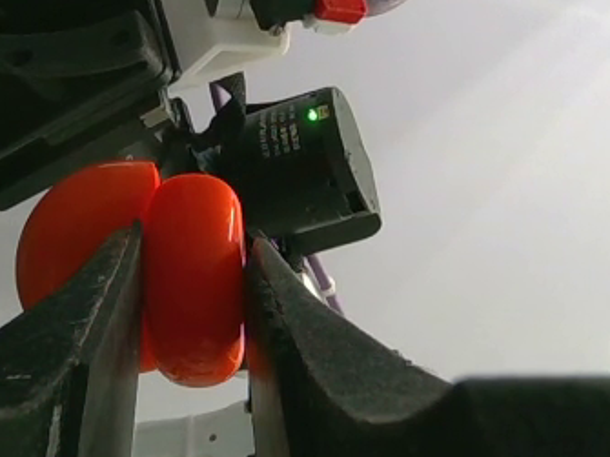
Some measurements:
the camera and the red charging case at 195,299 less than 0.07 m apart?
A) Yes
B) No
B)
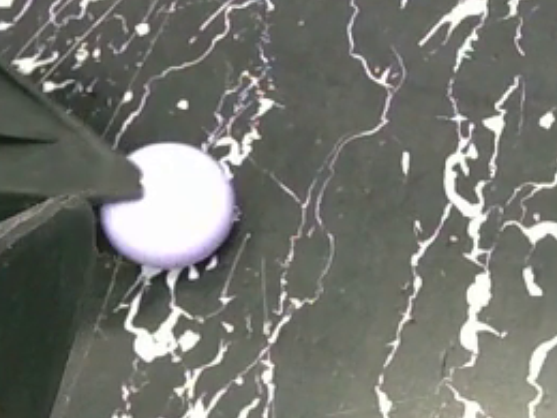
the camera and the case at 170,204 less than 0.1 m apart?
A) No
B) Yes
A)
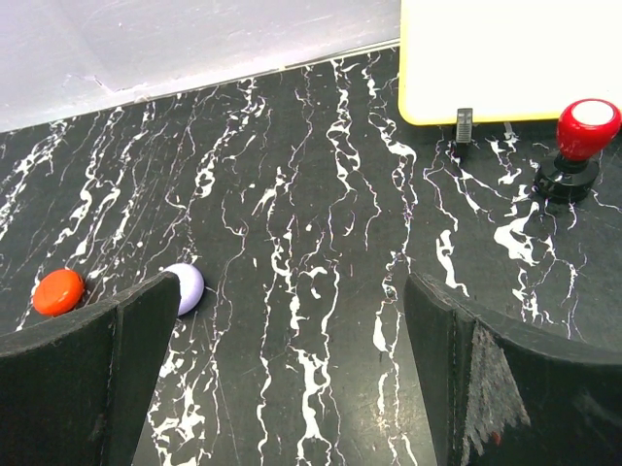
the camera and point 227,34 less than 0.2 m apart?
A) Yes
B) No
B)
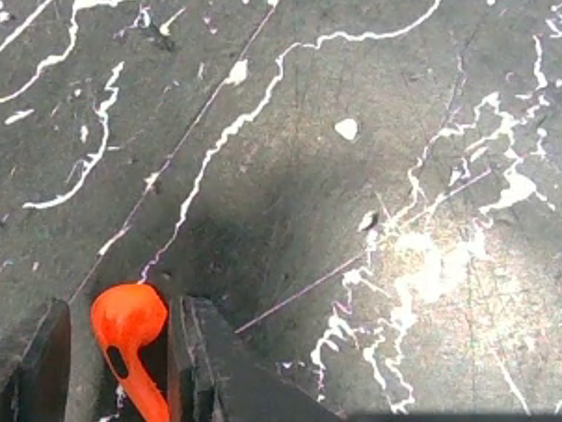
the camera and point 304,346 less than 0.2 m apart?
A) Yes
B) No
A)
